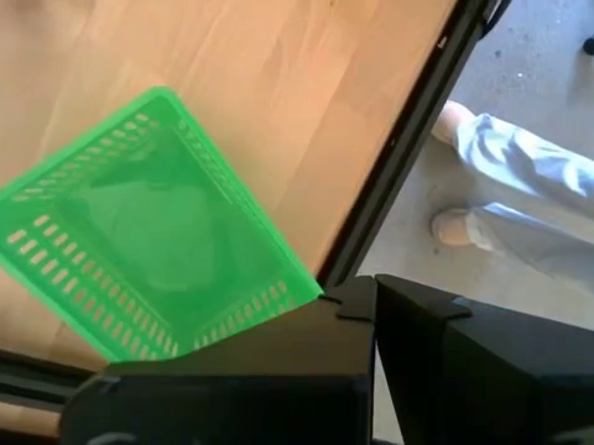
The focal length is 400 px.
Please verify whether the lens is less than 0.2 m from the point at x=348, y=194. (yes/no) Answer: No.
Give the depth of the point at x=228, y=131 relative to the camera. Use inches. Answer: 10.6 in.
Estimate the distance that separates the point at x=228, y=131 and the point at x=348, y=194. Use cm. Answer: 9.9 cm.
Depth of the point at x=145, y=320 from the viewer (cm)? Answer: 26.7 cm.
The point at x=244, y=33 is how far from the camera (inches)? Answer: 10.0 in.
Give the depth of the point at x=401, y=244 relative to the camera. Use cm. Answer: 127.5 cm.
